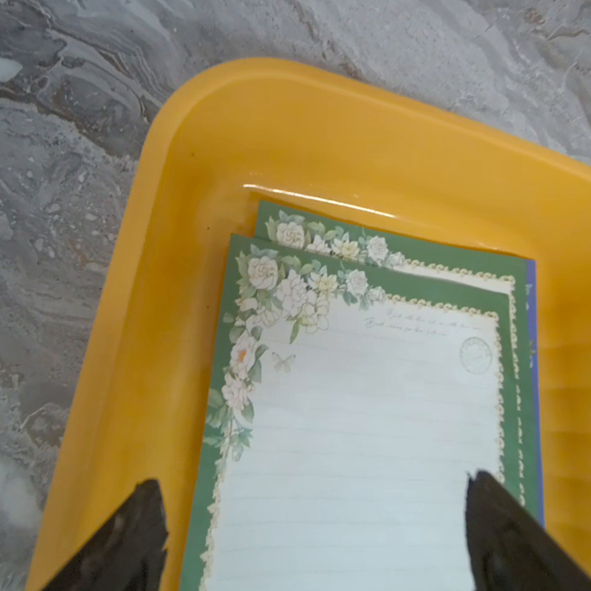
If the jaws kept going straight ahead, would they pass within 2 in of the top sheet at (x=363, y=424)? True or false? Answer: false
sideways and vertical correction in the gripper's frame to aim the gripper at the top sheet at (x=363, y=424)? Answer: 2 cm to the right / 7 cm down
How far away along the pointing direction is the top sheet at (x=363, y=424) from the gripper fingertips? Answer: 8 cm
